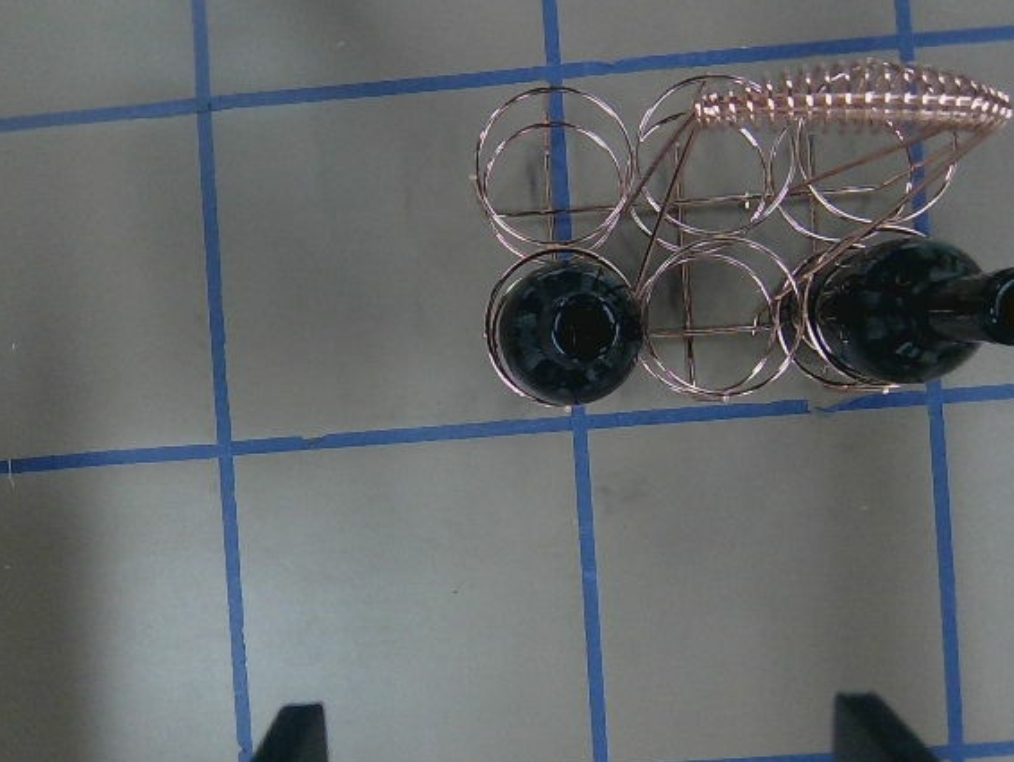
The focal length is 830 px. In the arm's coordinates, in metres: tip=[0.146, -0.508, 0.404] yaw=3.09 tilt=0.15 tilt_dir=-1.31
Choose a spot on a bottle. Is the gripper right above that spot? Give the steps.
Bottle: at (900, 312)
Going straight down, the gripper lands at: (562, 526)
Gap right in the picture ≈ 0.159 m
Gap up in the picture ≈ 0.112 m
Picture right, in the arm's axes = (cos(yaw), sin(yaw)) = (cos(3.09), sin(3.09)) = (-0.999, 0.052)
Picture up, in the arm's axes = (-sin(yaw), cos(yaw)) = (-0.052, -0.999)
Move = gap right × picture right + gap up × picture up = 0.159 × (-0.999, 0.052) + 0.112 × (-0.052, -0.999) = (-0.165, -0.104) m
New position = tip + move = (0.146, -0.508) + (-0.165, -0.104) = (-0.019, -0.612) m
Length of the move = √((-0.165)² + (-0.104)²) = 0.195 m
Lined up (within 0.02 m)? 0.195 ≥ 0.02, so no
